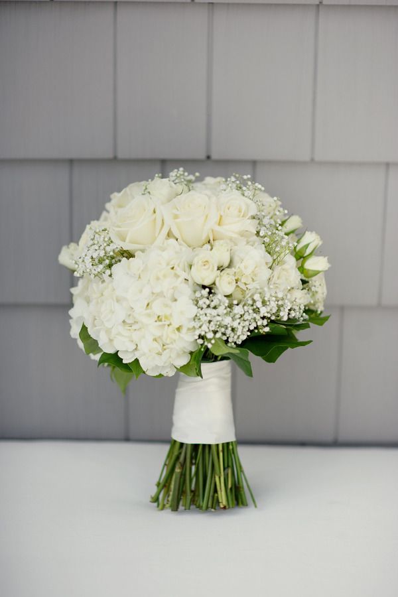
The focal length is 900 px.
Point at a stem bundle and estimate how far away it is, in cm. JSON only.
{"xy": [202, 477], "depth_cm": 92.0}
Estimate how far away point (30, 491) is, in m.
0.971
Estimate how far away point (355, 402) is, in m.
1.118
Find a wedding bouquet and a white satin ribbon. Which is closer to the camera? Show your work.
Wedding bouquet: pixel (194, 309), depth ≈ 82.4 cm
White satin ribbon: pixel (204, 406), depth ≈ 91.1 cm
Comparison: 82.4 < 91.1
Closer: wedding bouquet
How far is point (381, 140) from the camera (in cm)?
107.1
